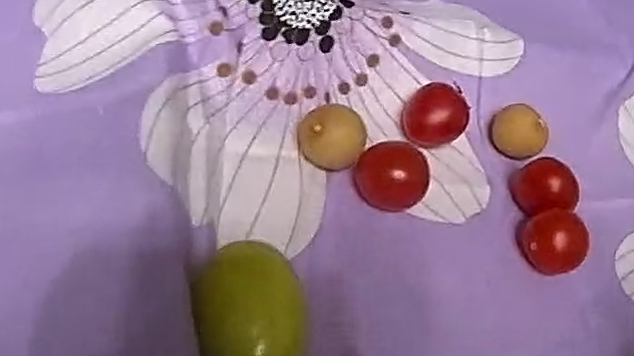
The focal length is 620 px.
A robot computes the horizontal offset from the red tomato located at (392, 172) to the green fruit located at (248, 299) in image pixels, with x increasing rightward. Is that offset negative or positive? negative
If this image had been mistakenly mirrored left-to-right, on which side of the red tomato located at (392, 172) would the green fruit located at (248, 299) appear, right or left? right
To drag a selection box from the center of the green fruit located at (248, 299) to the center of the red tomato located at (392, 172) in top-origin pixel coordinates, would the y displacement be positive or negative? negative
